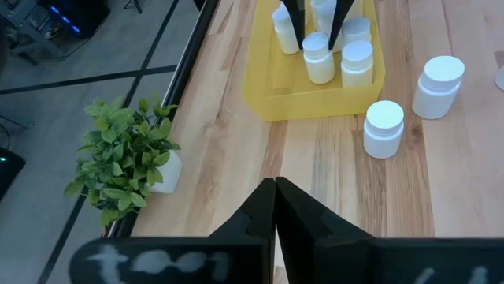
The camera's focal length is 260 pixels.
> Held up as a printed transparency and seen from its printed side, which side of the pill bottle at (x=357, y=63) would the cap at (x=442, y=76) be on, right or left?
right
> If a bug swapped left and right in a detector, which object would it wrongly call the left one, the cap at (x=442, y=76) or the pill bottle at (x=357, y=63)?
the cap
